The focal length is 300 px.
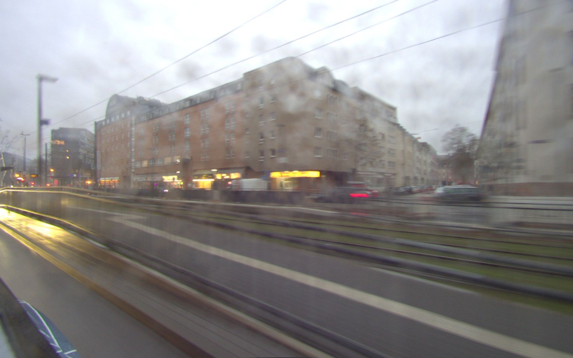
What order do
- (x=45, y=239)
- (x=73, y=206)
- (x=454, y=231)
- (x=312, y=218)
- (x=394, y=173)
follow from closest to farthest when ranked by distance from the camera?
1. (x=73, y=206)
2. (x=45, y=239)
3. (x=454, y=231)
4. (x=312, y=218)
5. (x=394, y=173)

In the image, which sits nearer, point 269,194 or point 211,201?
point 269,194

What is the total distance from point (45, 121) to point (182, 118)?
55770 mm

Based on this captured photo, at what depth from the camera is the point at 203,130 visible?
193 feet

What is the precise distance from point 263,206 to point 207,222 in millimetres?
4292

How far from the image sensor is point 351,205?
14496 millimetres

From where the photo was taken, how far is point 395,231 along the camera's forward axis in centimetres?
976

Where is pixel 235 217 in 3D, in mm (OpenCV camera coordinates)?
(-2253, 1864, 14335)

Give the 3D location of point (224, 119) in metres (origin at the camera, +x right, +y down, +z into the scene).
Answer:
(-10.38, -10.23, 53.79)

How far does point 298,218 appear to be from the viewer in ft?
44.2

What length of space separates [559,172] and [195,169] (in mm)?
53871

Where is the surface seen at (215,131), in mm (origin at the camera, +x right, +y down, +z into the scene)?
(-12346, -8418, 55480)

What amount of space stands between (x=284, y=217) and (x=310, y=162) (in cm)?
2753

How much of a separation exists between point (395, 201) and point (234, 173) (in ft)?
134

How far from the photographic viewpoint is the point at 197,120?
59.6 m

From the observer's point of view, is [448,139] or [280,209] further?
[448,139]

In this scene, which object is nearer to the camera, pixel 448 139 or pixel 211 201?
pixel 211 201

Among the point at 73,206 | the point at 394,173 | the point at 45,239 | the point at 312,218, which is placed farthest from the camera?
the point at 394,173

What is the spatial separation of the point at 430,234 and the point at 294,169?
3309 cm

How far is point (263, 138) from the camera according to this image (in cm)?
4956

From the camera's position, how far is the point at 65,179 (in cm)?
5138

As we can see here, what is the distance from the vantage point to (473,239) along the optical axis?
8365 millimetres

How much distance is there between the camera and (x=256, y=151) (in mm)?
47157
